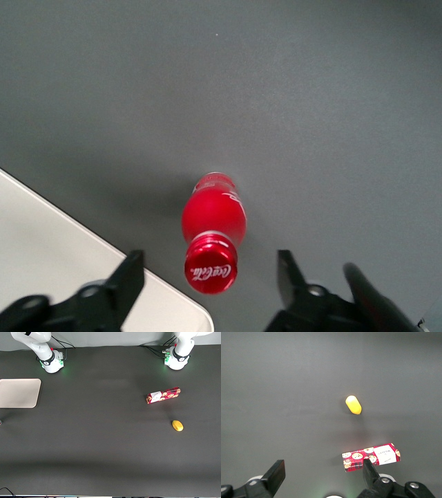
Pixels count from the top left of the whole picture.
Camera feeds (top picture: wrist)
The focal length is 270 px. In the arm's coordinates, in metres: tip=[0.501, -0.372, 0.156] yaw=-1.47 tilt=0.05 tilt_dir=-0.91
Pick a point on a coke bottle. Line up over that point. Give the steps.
Coke bottle: pixel (213, 219)
Going straight down, the gripper lands at: (207, 257)
Gap right in the picture ≈ 0.004 m
Gap up in the picture ≈ 0.020 m
Picture right, in the arm's axes = (cos(yaw), sin(yaw)) = (cos(-1.47), sin(-1.47)) = (0.101, -0.995)
Picture up, in the arm's axes = (-sin(yaw), cos(yaw)) = (0.995, 0.101)
Move = gap right × picture right + gap up × picture up = 0.004 × (0.101, -0.995) + 0.020 × (0.995, 0.101) = (0.020, -0.002) m
Goal = tip + move = (0.501, -0.372) + (0.020, -0.002) = (0.521, -0.374) m
Length of the move = √(0.020² + (-0.002)²) = 0.02010 m
Lined up before the move (within 0.02 m)? 0.02010 ≥ 0.02, so no
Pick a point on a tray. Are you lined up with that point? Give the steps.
Tray: pixel (63, 255)
Going straight down, the gripper lands at: (207, 257)
Gap right in the picture ≈ -0.172 m
Gap up in the picture ≈ -0.060 m
Picture right, in the arm's axes = (cos(yaw), sin(yaw)) = (cos(-1.47), sin(-1.47)) = (0.101, -0.995)
Picture up, in the arm's axes = (-sin(yaw), cos(yaw)) = (0.995, 0.101)
Move = gap right × picture right + gap up × picture up = -0.172 × (0.101, -0.995) + (-0.060) × (0.995, 0.101) = (-0.077, 0.165) m
Goal = tip + move = (0.501, -0.372) + (-0.077, 0.165) = (0.424, -0.207) m
Length of the move = √((-0.077)² + 0.165²) = 0.182 m
Lined up (within 0.02 m)? 0.182 ≥ 0.02, so no
